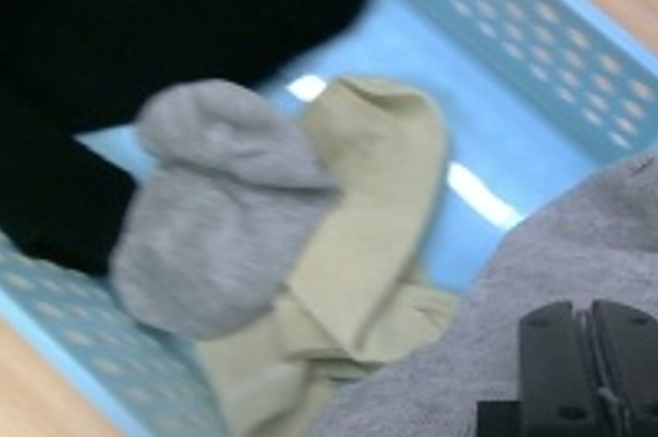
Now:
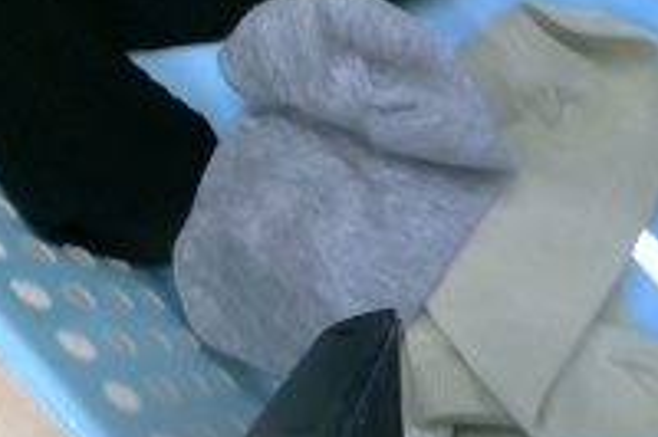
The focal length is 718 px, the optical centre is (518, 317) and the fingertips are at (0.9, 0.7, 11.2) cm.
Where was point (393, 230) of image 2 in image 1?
[259, 234]
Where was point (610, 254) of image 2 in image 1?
[404, 237]
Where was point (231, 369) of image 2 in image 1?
[155, 336]
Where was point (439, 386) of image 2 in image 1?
[295, 334]
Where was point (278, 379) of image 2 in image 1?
[186, 339]
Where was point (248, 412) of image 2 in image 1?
[169, 361]
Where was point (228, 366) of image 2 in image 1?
[153, 334]
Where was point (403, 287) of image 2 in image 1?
[267, 271]
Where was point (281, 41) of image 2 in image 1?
[172, 118]
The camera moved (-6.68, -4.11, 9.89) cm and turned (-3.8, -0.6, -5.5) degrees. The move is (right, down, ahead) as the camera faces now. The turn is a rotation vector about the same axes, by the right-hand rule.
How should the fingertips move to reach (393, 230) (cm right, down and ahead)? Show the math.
In image 1: (259, 234)
Lens distortion: small
Corrected for the turn = (259, 234) rotated by (3.8, 0.6, 5.5) degrees = (276, 161)
Shift in x = 276 - 393 = -117 px
Pixels from centre = 276 - 518 = -242 px
Depth = (focal length * move right - pixels from centre * move ahead) / shift = (718 * (-6.68) - (-242) * 9.89) / (-117) = (-4796.24 - (-2393.38)) / (-117) = -2402.86 / (-117) = 20.5 cm
Right of the camera = (x - centre x) * depth / focal length = (393 - 518) * 20.5 / 718 = -3.6 cm
Down from the camera = (y - centre y) * depth / focal length = (230 - 317) * 20.5 / 718 = -2.5 cm
From the fingertips = (right, down, depth) - fingertips = (-3.6, -2.5, 20.5) - (0.9, 0.7, 11.2) = (-4.5, -3.2, 9.3) cm
Between the fingers? no
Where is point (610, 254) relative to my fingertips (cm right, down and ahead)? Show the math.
In image 1: (404, 237)
Lens distortion: small
Corrected for the turn = (404, 237) rotated by (3.8, 0.6, 5.5) degrees = (421, 178)
Shift in x = 421 - 610 = -189 px
Pixels from centre = 421 - 518 = -97 px
Depth = (focal length * move right - pixels from centre * move ahead) / shift = (718 * (-6.68) - (-97) * 9.89) / (-189) = (-4796.24 - (-959.33)) / (-189) = -3836.91 / (-189) = 20.3 cm
Right of the camera = (x - centre x) * depth / focal length = (610 - 518) * 20.3 / 718 = 2.6 cm
Down from the camera = (y - centre y) * depth / focal length = (254 - 317) * 20.3 / 718 = -1.8 cm
From the fingertips = (right, down, depth) - fingertips = (2.6, -1.8, 20.3) - (0.9, 0.7, 11.2) = (1.7, -2.5, 9.1) cm
Between the fingers? no
